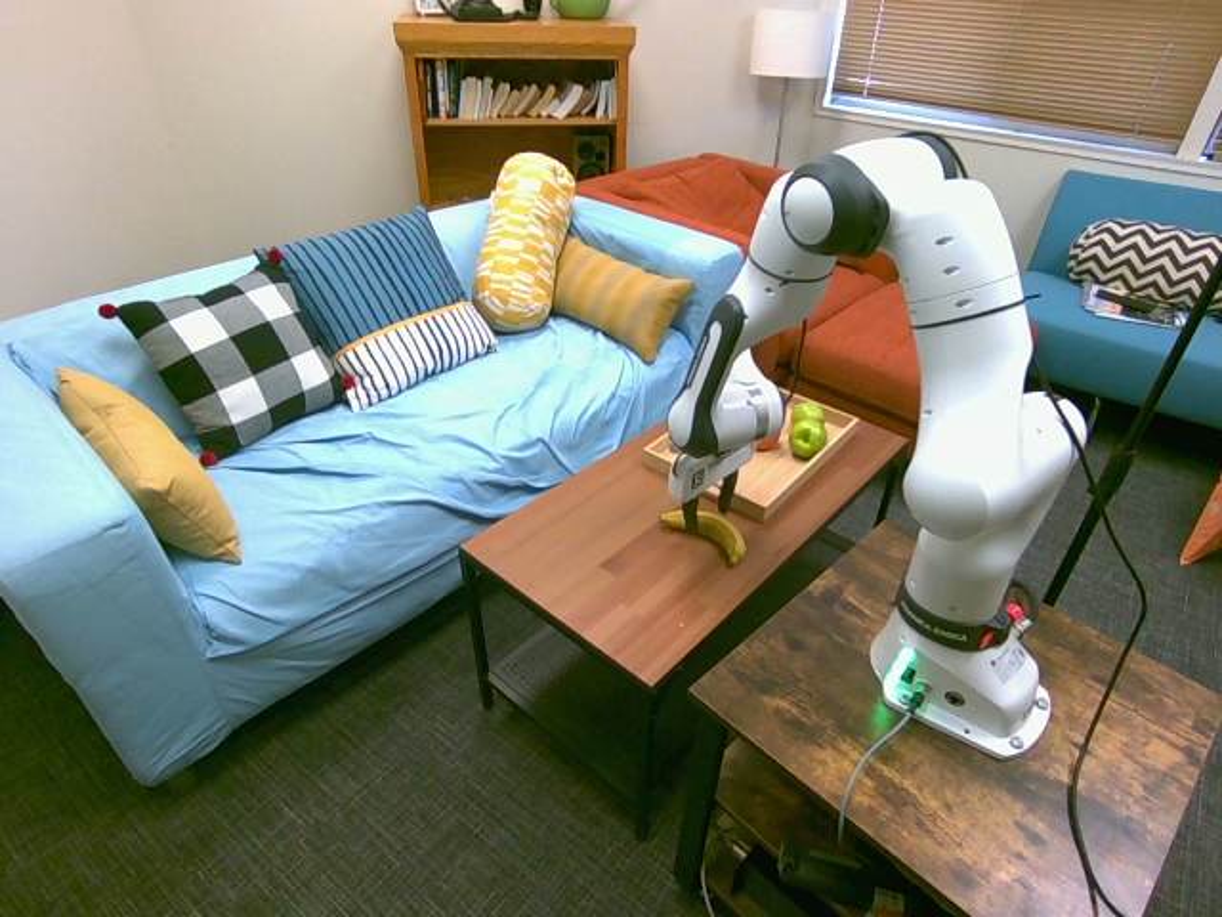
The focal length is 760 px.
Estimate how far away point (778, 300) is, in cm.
96.0
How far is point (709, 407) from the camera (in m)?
1.054
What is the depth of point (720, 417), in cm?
107.3
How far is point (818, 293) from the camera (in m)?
0.964
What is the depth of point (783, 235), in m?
0.916
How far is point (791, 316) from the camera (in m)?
0.978
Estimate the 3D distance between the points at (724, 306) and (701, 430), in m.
0.180
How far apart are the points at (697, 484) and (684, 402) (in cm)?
20.8
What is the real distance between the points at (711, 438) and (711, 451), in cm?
2.4
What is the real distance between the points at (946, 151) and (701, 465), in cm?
58.1
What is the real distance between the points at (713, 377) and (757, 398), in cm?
11.1
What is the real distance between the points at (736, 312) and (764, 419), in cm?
19.7
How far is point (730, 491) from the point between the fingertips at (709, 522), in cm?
6.7
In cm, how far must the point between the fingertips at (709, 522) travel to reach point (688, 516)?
6.7
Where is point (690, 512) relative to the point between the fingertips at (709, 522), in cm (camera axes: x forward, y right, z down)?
-6.1, -4.1, -2.2
